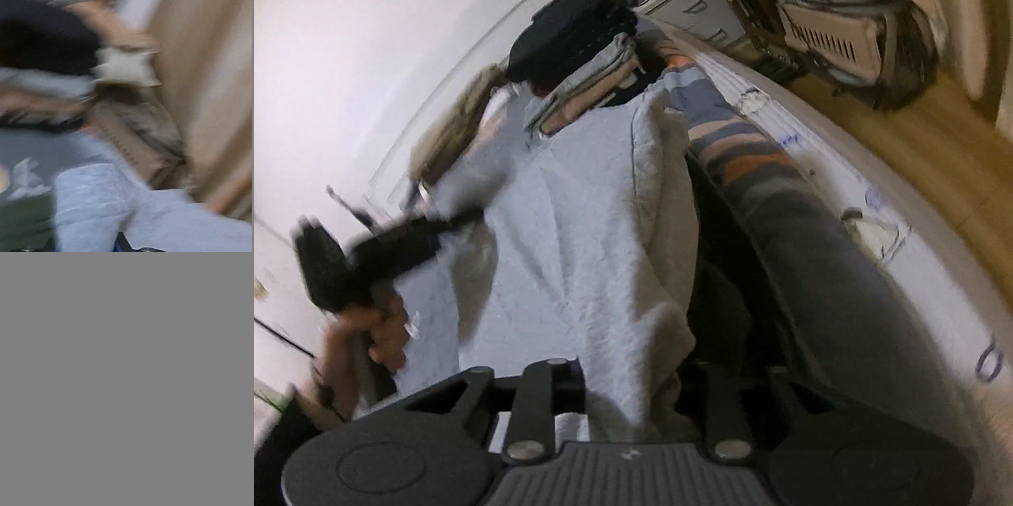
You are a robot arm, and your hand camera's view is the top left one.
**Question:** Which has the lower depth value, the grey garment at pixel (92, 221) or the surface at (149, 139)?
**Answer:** The grey garment at pixel (92, 221).

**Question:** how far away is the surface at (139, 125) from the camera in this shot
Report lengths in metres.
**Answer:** About 1.062 metres.

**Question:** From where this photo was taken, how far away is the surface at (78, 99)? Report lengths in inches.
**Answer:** About 18.0 inches.

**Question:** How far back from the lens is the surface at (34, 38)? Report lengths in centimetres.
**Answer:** About 38.9 centimetres.

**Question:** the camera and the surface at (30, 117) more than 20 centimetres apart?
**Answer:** Yes.

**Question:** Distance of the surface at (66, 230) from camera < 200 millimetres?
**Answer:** Yes.

